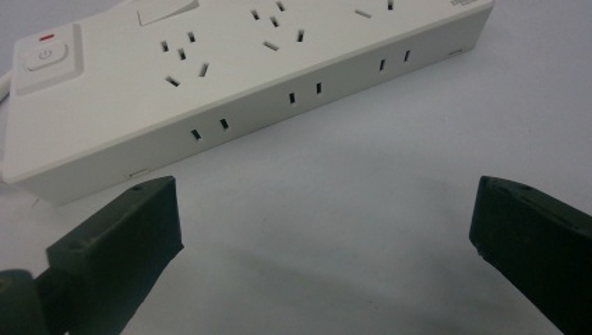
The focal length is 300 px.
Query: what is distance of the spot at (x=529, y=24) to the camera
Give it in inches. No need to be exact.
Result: Around 6 inches.
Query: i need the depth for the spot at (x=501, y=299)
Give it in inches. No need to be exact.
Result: 4 inches from the camera.
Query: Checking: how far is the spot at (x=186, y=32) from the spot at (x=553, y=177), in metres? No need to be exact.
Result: Looks like 0.17 metres.
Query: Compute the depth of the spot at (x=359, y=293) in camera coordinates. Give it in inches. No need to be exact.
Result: I'd estimate 4 inches.
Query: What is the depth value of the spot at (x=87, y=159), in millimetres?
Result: The camera is 117 millimetres from the spot at (x=87, y=159).
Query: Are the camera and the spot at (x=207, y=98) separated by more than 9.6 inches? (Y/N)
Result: N
